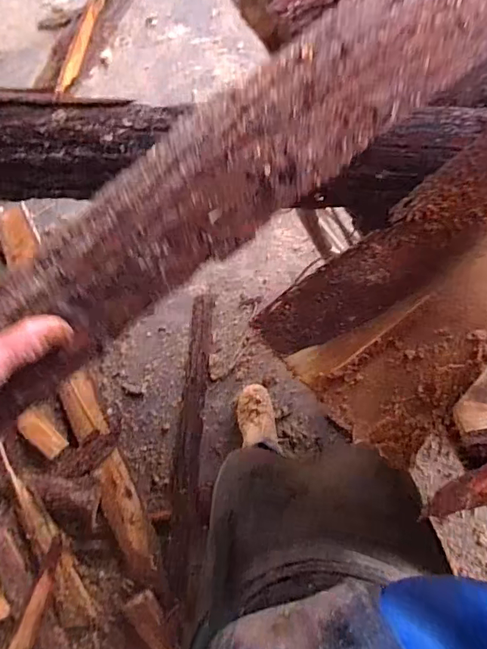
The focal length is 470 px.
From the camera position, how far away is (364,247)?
416mm

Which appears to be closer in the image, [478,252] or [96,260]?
[96,260]

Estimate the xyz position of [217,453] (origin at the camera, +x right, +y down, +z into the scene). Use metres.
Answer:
(-0.073, 0.363, 1.312)

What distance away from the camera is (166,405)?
1.332m

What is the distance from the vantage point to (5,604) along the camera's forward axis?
1.283 metres

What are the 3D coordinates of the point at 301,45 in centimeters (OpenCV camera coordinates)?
(4.1, -19.8, 33.1)

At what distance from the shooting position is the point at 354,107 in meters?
0.334

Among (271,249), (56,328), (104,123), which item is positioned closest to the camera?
(56,328)

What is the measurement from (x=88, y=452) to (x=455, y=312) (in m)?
1.152

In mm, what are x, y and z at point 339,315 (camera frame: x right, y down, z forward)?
(87, -8, 421)

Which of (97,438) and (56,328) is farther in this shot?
(97,438)

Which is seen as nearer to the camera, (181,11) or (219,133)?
(219,133)

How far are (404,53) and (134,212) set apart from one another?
0.224 meters

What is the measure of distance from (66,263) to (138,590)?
1.267 metres

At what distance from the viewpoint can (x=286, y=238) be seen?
1.325 meters

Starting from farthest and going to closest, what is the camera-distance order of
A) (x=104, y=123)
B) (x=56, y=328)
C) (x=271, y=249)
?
(x=271, y=249)
(x=104, y=123)
(x=56, y=328)

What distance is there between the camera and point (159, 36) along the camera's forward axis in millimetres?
1333

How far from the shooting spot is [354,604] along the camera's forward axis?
33.6 cm

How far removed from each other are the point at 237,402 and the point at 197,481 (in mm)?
247

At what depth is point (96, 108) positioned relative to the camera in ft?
1.341

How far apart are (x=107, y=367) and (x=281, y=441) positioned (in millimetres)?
537

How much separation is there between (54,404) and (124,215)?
1.196 meters

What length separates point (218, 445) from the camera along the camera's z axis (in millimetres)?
1309
